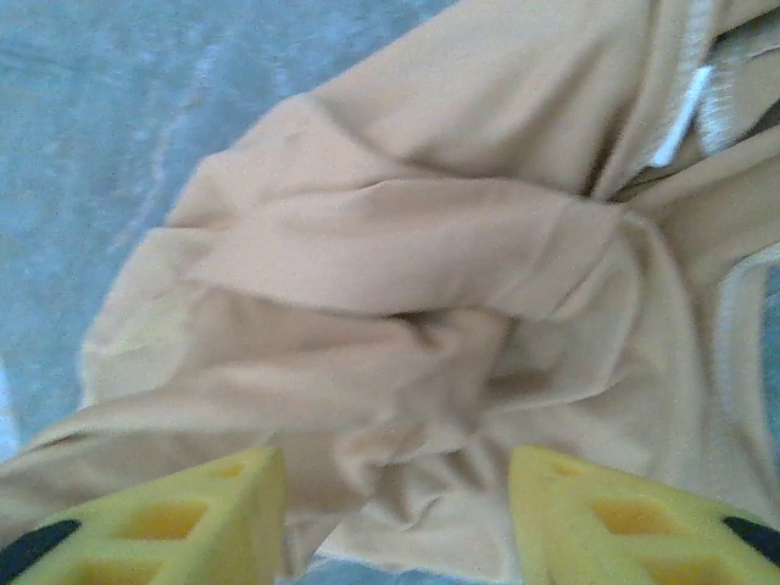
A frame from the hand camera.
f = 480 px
- tool-frame up/down offset to the white strip at x=680, y=116: 0.059 meters up
- the white strip at x=680, y=116 L/R: right
